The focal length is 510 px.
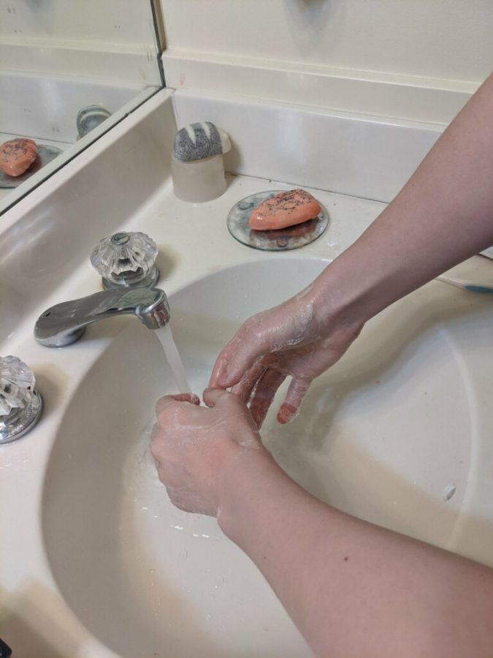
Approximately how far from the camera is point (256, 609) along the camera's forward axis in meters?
0.41

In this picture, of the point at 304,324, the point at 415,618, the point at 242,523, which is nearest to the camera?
the point at 415,618

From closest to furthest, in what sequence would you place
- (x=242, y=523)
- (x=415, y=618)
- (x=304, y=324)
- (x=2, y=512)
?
(x=415, y=618), (x=242, y=523), (x=2, y=512), (x=304, y=324)

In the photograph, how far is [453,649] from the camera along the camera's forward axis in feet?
0.68

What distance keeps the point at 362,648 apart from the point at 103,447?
0.33 metres

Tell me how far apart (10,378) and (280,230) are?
1.07ft

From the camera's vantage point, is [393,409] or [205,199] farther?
[205,199]

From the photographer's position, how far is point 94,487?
1.50 ft

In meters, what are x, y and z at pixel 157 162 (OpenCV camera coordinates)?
(-0.11, -0.21, 0.64)

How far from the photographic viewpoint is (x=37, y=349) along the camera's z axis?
47 centimetres

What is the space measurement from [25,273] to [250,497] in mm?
323

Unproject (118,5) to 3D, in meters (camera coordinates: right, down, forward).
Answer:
(-0.15, -0.39, 0.61)

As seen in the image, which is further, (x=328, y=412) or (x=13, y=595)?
(x=328, y=412)

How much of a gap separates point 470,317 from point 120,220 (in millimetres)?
395

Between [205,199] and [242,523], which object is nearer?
[242,523]

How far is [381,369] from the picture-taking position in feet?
1.74

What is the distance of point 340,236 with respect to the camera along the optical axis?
569 mm

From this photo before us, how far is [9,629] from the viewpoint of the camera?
1.03 ft

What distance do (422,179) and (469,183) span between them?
4cm

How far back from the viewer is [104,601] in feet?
1.25

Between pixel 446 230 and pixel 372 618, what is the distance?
252mm

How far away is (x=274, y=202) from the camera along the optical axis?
0.58 m

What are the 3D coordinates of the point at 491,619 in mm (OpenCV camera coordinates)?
(104, 123, 215)
